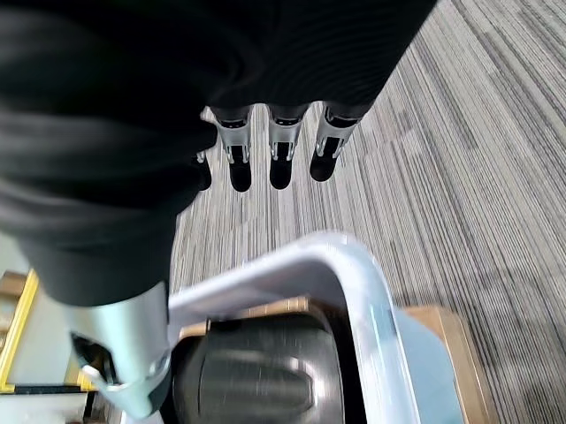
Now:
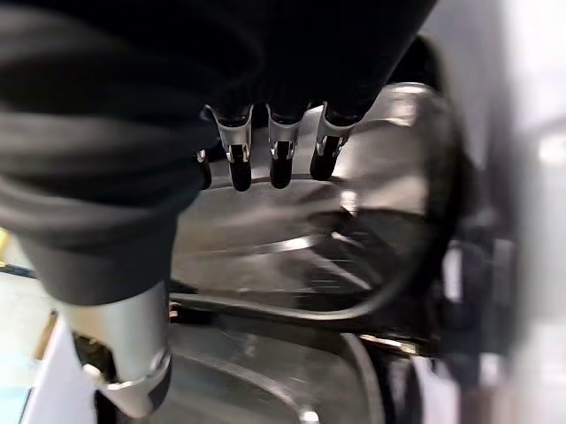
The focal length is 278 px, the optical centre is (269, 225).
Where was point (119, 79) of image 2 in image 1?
on the gripper
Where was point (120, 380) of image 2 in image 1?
on the gripper
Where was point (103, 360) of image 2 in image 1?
on the gripper
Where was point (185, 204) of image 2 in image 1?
on the gripper
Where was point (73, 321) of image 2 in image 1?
on the gripper
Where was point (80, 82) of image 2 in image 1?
on the gripper
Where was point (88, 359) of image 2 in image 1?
on the gripper
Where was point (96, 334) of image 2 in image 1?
on the gripper
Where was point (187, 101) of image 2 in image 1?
on the gripper
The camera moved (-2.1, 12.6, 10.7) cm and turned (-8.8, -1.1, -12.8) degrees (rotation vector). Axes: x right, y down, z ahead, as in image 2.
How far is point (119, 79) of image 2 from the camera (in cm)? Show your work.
In image 1: it moves with the camera, so can't triangulate
Estimated depth ≈ 4.6 cm
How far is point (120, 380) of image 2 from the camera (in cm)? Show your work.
In image 1: it moves with the camera, so can't triangulate
Estimated depth ≈ 8.3 cm
